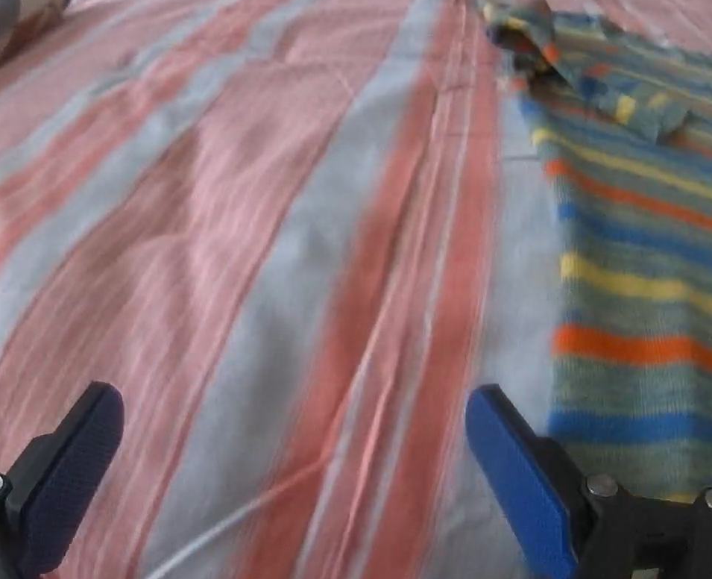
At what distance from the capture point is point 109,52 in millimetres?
302

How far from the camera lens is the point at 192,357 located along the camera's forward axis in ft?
0.452

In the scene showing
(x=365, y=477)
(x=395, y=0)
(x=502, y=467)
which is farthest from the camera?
(x=395, y=0)

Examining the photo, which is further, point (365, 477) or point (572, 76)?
point (572, 76)

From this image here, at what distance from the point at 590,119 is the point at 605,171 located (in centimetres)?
5.8

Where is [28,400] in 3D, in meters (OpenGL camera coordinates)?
(-0.109, -0.040, -0.123)

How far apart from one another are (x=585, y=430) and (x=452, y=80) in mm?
209

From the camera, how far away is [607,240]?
16.4cm

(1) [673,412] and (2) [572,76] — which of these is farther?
(2) [572,76]

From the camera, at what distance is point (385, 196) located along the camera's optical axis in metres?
0.181

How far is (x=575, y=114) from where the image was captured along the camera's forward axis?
0.230m

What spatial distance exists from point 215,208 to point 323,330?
74 mm

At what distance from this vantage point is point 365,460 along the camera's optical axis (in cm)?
12.1

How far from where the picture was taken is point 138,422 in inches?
4.93

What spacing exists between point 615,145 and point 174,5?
416mm

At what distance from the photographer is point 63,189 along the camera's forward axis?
186 millimetres

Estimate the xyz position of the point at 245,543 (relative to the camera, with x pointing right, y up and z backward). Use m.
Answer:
(-0.027, -0.069, -0.108)

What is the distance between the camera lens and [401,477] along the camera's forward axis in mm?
118

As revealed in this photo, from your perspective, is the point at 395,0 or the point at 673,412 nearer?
the point at 673,412

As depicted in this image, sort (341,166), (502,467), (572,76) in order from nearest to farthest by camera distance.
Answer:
(502,467), (341,166), (572,76)

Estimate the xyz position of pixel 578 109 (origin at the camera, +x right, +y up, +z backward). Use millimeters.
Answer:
(136, 103, -235)

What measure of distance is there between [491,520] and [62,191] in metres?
0.223
